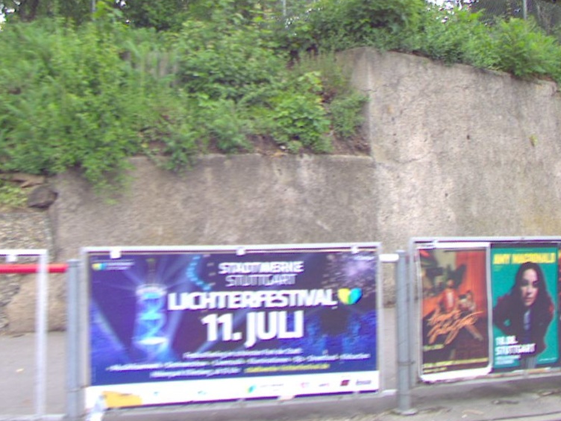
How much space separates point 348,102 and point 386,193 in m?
1.26

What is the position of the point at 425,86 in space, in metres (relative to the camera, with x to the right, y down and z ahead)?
(2.07, -1.72, 10.98)

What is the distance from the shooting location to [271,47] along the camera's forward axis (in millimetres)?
10038

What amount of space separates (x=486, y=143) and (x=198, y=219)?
5.75 meters

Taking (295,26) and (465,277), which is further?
(295,26)

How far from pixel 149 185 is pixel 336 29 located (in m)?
4.12

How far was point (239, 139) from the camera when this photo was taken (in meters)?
8.47

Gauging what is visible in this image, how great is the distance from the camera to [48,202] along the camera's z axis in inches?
298

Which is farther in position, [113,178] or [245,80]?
[245,80]

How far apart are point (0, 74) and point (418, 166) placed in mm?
5712

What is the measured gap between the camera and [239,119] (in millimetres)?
8431

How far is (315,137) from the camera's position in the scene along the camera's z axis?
29.9 feet

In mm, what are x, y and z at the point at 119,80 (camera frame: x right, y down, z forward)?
(-1770, -1365, 7954)

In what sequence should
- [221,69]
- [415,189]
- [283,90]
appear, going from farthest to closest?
[415,189] > [283,90] > [221,69]

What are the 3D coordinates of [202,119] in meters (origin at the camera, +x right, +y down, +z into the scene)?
(-0.90, -1.00, 8.41)

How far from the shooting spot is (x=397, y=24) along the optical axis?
10506mm

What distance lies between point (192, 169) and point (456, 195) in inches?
183

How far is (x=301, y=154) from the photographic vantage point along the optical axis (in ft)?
29.2

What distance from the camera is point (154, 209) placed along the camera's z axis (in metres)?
7.87

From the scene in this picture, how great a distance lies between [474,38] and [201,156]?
5.73 m

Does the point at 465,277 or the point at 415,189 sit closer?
the point at 465,277

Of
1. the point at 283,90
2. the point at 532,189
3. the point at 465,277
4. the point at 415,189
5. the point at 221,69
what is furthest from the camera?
the point at 532,189

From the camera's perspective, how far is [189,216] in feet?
26.4
